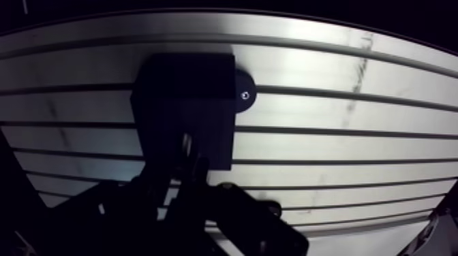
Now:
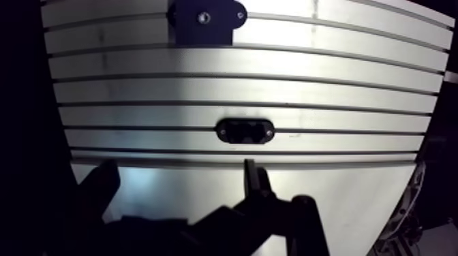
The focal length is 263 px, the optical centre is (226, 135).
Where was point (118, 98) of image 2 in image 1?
[89, 175]
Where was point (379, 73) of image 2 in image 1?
[417, 150]
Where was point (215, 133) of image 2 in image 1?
hidden
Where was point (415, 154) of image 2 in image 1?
[431, 211]
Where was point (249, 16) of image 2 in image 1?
[262, 92]
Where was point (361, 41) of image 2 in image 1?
[408, 117]
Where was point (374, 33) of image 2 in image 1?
[425, 106]
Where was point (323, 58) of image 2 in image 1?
[356, 140]
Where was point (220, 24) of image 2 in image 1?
[215, 142]
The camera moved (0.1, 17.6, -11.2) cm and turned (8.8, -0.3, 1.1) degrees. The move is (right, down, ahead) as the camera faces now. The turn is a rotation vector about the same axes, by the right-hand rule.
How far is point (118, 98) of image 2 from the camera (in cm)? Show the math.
In image 1: (89, 175)
Lens distortion: too large to triangulate
Depth by eye ~ 43.2 cm
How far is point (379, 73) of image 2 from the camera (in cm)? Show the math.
In image 1: (417, 150)
Lens distortion: too large to triangulate
Depth by eye ~ 41.2 cm
